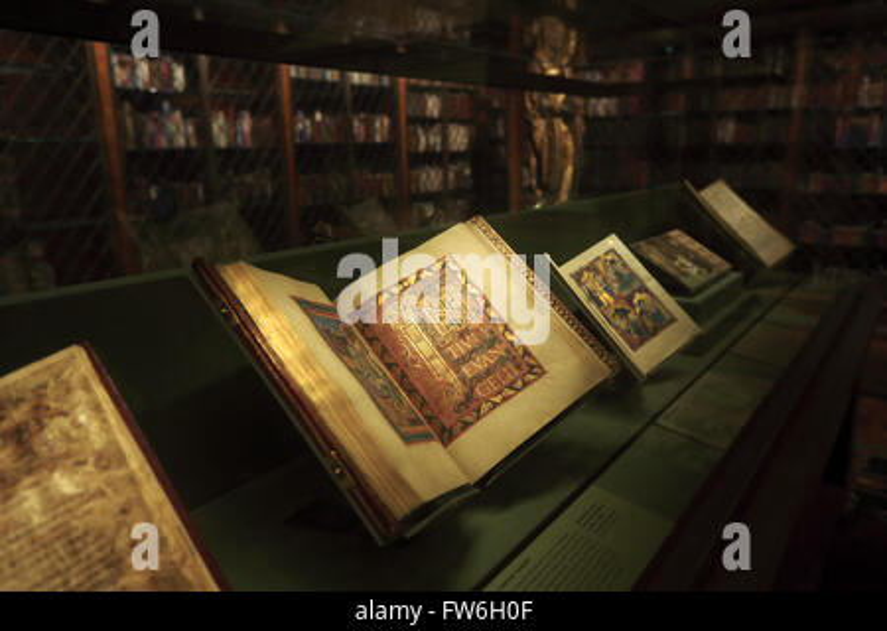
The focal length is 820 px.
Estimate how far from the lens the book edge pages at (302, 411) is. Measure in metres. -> 0.740m
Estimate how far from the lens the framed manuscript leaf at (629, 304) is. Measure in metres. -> 1.229m
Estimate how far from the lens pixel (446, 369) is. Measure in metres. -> 0.915m
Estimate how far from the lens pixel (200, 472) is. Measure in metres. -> 0.875m
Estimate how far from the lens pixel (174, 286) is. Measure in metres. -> 0.857m
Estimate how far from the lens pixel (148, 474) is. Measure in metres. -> 0.711m
